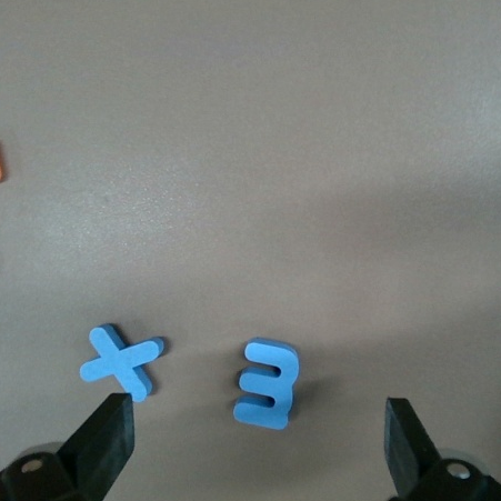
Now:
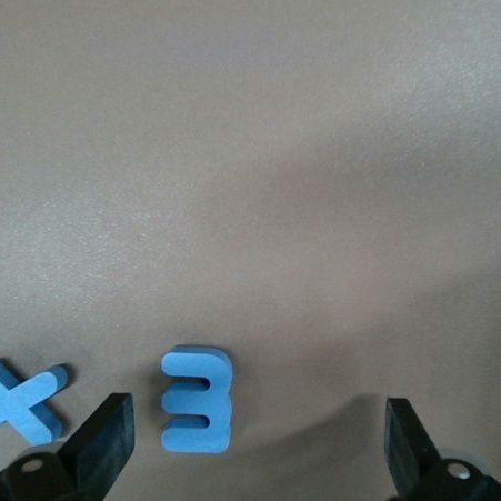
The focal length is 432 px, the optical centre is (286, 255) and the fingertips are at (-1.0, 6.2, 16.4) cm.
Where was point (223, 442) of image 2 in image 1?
[283, 421]
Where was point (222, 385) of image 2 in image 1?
[291, 375]
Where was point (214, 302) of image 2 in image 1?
[288, 305]
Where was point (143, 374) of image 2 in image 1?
[225, 356]
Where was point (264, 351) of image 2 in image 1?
[324, 351]
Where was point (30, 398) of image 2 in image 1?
[135, 359]
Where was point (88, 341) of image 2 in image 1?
[185, 322]
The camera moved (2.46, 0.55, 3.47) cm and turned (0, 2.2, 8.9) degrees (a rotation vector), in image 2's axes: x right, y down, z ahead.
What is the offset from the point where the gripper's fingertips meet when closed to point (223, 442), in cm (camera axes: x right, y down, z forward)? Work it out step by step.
In image 1: (283, 421)
Lens distortion: small
Corrected for the turn = (283, 421) rotated by (0, -2.2, -8.9) degrees = (292, 421)
Parallax in x = 292 − 223 = 69 px
Pixels from centre = 292 − 286 = 6 px
Depth = (focal length × move right − pixels from centre × move ahead) / parallax = (432 × 2.46 − 6 × 3.47) / 69 = (1062.72 − 20.82) / 69 = 1041.9 / 69 = 15.1 cm
Right of the camera = (x − centre x) × depth / focal length = (223 − 286) × 15.1 / 432 = -2.2 cm
Down from the camera = (y − centre y) × depth / focal length = (442 − 255) × 15.1 / 432 = 6.5 cm
From the fingertips = (right, down, depth) − fingertips = (-2.2, 6.5, 15.1) − (-1.0, 6.2, 16.4) = (-1.2, 0.3, -1.3) cm
If I closed now, would that point be between the fingertips? yes
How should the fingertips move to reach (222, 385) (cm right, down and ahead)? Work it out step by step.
In image 1: (291, 375)
Lens distortion: small
Corrected for the turn = (291, 375) rotated by (0, -2.2, -8.9) degrees = (293, 374)
Parallax in x = 293 − 222 = 71 px
Pixels from centre = 293 − 286 = 7 px
Depth = (focal length × move right − pixels from centre × move ahead) / parallax = (432 × 2.46 − 7 × 3.47) / 71 = (1062.72 − 24.29) / 71 = 1038.43 / 71 = 14.6 cm
Right of the camera = (x − centre x) × depth / focal length = (222 − 286) × 14.6 / 432 = -2.2 cm
Down from the camera = (y − centre y) × depth / focal length = (385 − 255) × 14.6 / 432 = 4.4 cm
From the fingertips = (right, down, depth) − fingertips = (-2.2, 4.4, 14.6) − (-1.0, 6.2, 16.4) = (-1.2, -1.8, -1.8) cm
If I closed now, would that point be between the fingertips? no
